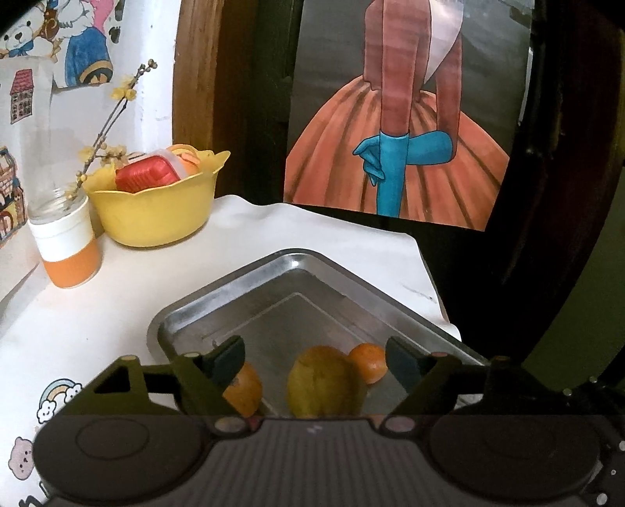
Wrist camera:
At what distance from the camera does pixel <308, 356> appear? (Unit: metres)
0.178
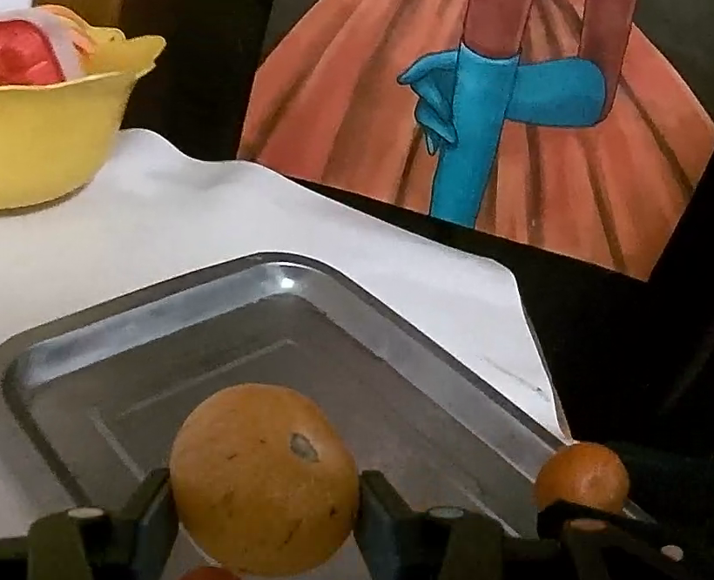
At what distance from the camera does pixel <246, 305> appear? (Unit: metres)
0.339
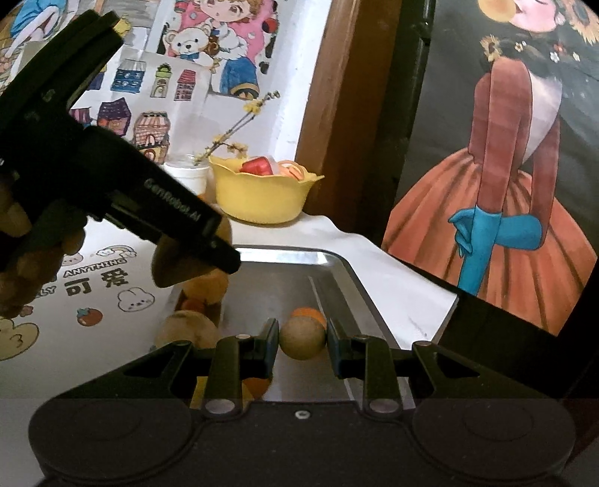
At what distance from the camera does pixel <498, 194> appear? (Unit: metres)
0.546
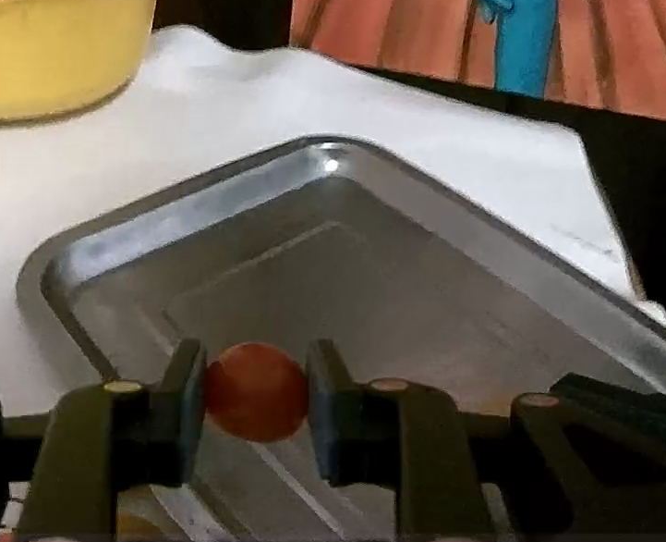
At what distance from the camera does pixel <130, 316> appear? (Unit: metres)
0.272
